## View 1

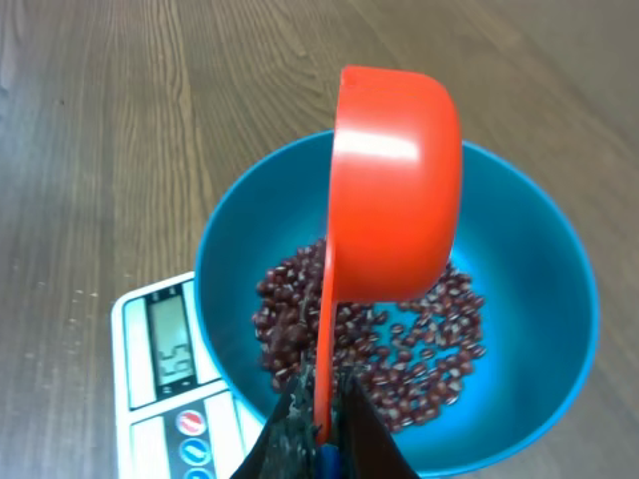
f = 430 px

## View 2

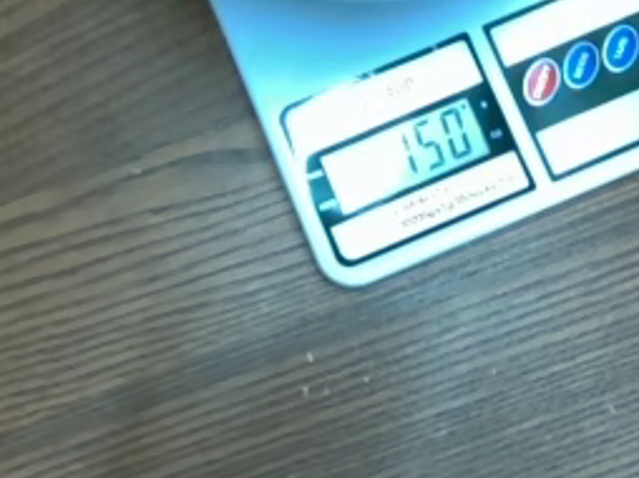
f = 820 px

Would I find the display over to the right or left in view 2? Right
